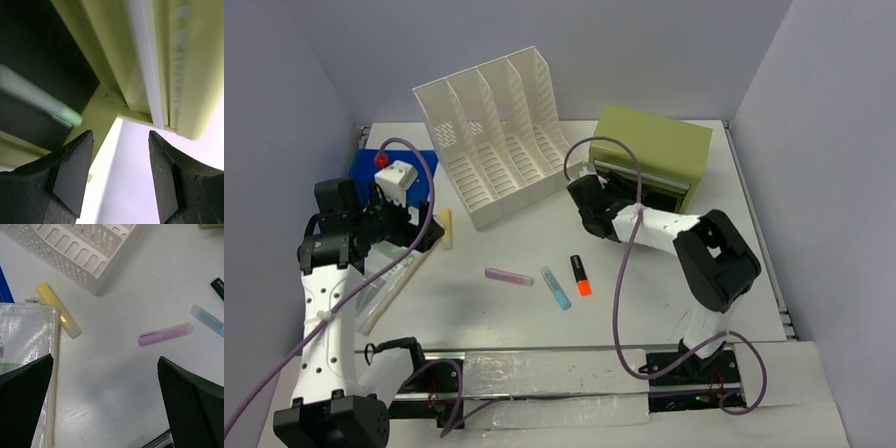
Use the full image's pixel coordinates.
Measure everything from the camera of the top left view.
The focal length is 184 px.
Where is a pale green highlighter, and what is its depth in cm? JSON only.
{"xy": [33, 98], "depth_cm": 17.3}
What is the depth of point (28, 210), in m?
0.06
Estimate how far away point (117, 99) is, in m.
0.26
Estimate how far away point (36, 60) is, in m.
0.17
